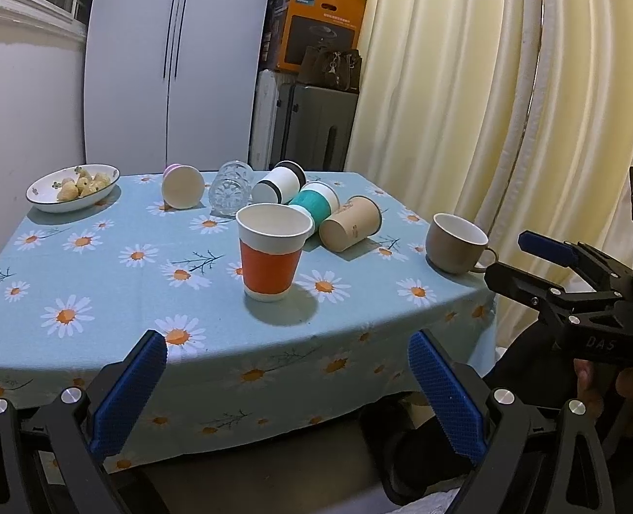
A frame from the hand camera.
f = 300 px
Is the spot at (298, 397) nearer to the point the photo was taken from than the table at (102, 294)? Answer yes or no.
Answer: no
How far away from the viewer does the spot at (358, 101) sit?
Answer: 131.7 cm
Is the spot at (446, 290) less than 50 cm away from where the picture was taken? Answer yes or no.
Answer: yes
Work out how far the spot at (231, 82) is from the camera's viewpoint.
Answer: 145.1 cm
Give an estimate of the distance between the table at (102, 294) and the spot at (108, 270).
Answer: 4.6 cm
